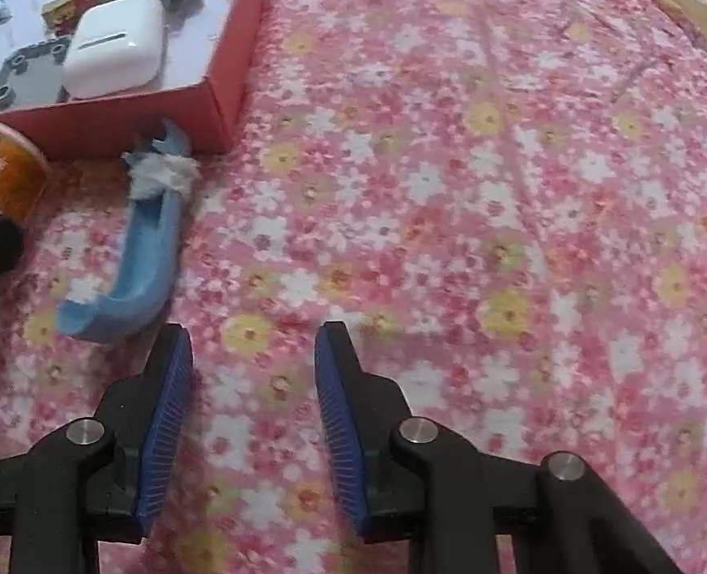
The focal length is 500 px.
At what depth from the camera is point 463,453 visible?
81 mm

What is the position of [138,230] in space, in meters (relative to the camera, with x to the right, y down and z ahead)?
(-0.067, -0.017, 0.144)

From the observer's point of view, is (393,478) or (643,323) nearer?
(393,478)

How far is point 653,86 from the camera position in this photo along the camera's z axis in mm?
165

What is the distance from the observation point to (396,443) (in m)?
0.083

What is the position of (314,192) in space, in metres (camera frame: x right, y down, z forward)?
(-0.012, -0.030, 0.155)

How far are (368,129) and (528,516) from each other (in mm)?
129

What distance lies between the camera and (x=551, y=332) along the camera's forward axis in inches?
4.98

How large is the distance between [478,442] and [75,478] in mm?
90

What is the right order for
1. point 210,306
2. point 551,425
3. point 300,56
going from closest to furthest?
1. point 551,425
2. point 210,306
3. point 300,56

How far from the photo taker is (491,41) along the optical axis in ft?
0.582

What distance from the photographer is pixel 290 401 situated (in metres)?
0.128

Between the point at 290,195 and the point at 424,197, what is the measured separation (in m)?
0.042

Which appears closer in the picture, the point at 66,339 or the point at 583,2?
the point at 66,339

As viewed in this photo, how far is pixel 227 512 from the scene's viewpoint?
11.6 centimetres

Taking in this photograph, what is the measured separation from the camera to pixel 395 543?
11.0 cm

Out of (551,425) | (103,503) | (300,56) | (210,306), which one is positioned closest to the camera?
(103,503)

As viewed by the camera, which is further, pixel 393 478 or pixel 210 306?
pixel 210 306

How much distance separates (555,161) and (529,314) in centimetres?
5.7

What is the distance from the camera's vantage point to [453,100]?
15.6 centimetres

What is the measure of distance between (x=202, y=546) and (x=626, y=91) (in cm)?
20.9

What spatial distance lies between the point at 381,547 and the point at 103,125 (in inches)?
6.00

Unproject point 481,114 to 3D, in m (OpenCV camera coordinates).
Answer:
(0.043, -0.054, 0.151)
